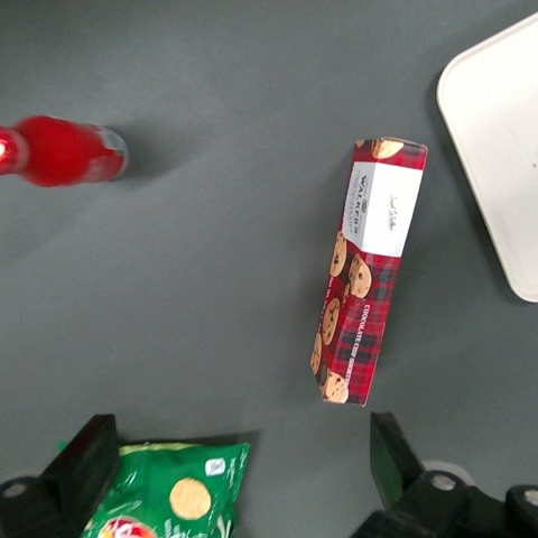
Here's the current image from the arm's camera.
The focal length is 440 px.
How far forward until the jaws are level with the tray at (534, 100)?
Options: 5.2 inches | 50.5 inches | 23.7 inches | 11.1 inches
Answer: 11.1 inches
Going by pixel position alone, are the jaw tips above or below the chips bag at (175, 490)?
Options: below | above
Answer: above
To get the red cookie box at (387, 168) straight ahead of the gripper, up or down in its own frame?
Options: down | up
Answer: up
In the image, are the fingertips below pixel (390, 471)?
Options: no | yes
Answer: no
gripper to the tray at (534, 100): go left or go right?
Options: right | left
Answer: right
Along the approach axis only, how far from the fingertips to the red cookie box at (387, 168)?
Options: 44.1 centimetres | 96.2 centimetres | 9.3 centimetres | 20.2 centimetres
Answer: 20.2 centimetres
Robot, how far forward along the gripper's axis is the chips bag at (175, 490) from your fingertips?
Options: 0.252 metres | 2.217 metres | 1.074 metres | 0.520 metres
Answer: 0.252 metres
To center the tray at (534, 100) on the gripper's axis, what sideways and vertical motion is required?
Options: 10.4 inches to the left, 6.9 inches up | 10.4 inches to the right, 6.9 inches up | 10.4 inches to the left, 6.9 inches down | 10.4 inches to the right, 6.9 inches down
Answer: 10.4 inches to the right, 6.9 inches up
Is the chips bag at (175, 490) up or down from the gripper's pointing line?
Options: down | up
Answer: down
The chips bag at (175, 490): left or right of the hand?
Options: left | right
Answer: left
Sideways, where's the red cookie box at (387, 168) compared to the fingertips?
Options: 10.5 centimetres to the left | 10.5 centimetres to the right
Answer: 10.5 centimetres to the right
